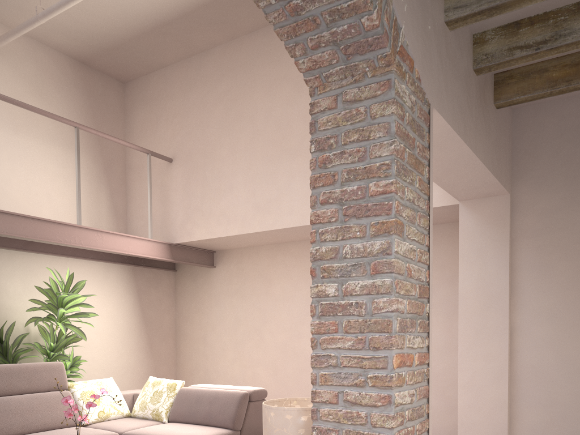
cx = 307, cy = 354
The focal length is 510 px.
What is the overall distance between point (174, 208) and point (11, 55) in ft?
6.88

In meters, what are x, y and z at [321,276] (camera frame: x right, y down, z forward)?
(0.06, -0.34, 2.22)

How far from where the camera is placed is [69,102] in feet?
18.7

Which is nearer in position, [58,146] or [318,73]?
[318,73]

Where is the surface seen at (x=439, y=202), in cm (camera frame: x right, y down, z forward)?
(110, -127, 428)

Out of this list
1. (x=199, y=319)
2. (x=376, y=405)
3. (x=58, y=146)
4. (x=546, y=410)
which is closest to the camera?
(x=376, y=405)

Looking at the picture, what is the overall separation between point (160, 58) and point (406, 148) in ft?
15.7

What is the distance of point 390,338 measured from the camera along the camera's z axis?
206cm

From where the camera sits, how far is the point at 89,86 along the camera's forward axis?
589 cm

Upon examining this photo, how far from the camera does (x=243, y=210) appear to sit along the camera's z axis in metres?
5.38

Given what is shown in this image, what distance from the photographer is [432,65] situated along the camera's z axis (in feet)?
7.78

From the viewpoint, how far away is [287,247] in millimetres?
5924

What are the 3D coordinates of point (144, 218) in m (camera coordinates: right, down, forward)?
(-1.96, -1.64, 6.18)

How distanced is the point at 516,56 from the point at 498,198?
4.09ft

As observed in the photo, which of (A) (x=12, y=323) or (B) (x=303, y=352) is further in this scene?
(B) (x=303, y=352)

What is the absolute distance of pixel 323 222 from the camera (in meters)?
2.21

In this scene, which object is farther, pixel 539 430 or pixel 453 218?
pixel 453 218

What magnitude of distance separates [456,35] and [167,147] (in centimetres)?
411

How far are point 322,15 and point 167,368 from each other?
549cm

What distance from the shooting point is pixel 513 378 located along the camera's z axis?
13.2ft

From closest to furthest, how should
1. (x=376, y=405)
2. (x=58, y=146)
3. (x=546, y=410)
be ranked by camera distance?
1. (x=376, y=405)
2. (x=546, y=410)
3. (x=58, y=146)

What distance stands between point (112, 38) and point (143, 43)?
303 mm

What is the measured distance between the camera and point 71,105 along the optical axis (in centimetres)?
570
